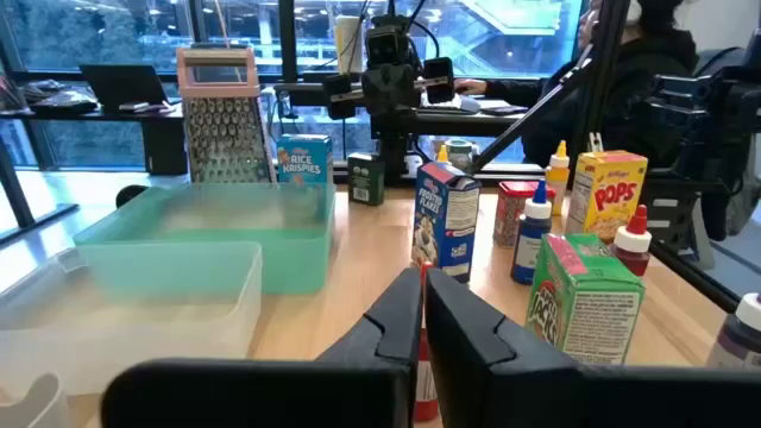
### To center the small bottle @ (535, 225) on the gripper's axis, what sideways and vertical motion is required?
15.2 cm to the right, then 9.3 cm down

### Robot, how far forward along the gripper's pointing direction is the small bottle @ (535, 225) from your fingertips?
28.9 cm

